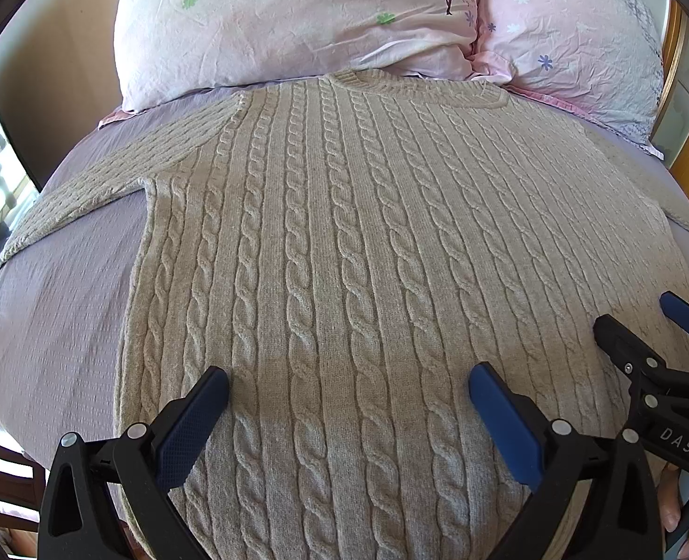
Give me the range from the camera to pixel [494, 168]. Reply in plain English.
About 0.183 metres.
Give me the range from the camera to pixel [515, 248]. Reply in plain English.
About 0.143 metres.
Give me the range from the camera to pixel [219, 250]. Reply in plain English.
About 0.146 metres.
